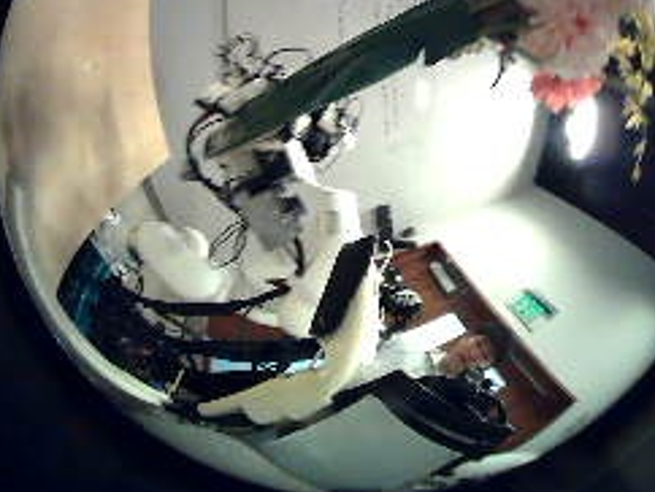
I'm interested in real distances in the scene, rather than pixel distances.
How far off is pixel (480, 277) from pixel (418, 150)? 39.5 in.
What distance separates pixel (480, 277) from the camera? 51.1 in.
Report the depth value at pixel (418, 150). 44.4 in.
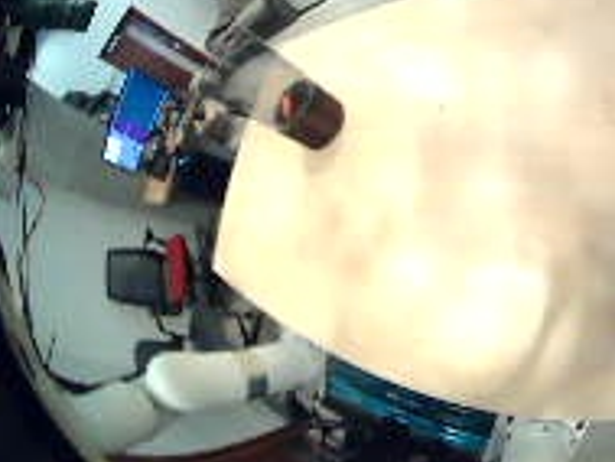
How far off is pixel (333, 1) from pixel (398, 369)? 114.1 in.
What distance separates pixel (336, 154) from the camera? 17.7 in.
Report the depth value at pixel (473, 356). 10.0 in.
